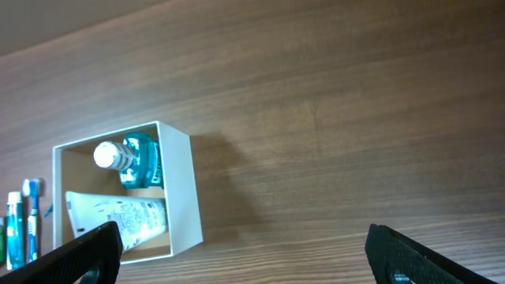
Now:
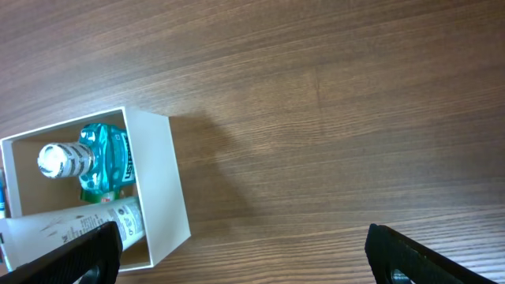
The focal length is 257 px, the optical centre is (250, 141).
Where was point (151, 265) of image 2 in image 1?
[171, 254]
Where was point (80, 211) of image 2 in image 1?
[120, 198]
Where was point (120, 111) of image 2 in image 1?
[154, 125]
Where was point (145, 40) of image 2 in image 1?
[174, 75]
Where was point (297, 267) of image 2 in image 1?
[298, 272]
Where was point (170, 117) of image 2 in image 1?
[191, 136]
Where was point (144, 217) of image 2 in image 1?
[168, 213]
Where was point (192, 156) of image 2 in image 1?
[208, 169]
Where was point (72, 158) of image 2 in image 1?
[121, 153]
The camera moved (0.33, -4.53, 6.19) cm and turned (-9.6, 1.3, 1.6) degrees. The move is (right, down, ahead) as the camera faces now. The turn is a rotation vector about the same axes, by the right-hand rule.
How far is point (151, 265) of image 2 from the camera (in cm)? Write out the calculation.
In image 1: (171, 254)
Lens distortion: small
Corrected for the turn = (171, 254) rotated by (9.6, -1.3, -1.6) degrees = (172, 208)
Disparity in y = 208 - 265 = -57 px
Pixels from centre = 208 - 141 = 67 px
Depth = (focal length * move down - pixels from centre * move ahead) / disparity = (257 * (-4.53) - 67 * 6.19) / (-57) = (-1164.21 - 414.73) / (-57) = -1578.94 / (-57) = 27.7 cm
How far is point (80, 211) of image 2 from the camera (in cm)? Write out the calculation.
In image 1: (120, 198)
Lens distortion: small
Corrected for the turn = (120, 198) rotated by (9.6, -1.3, -1.6) degrees = (117, 158)
Disparity in y = 158 - 211 = -53 px
Pixels from centre = 158 - 141 = 17 px
Depth = (focal length * move down - pixels from centre * move ahead) / disparity = (257 * (-4.53) - 17 * 6.19) / (-53) = (-1164.21 - 105.23) / (-53) = -1269.44 / (-53) = 24.0 cm
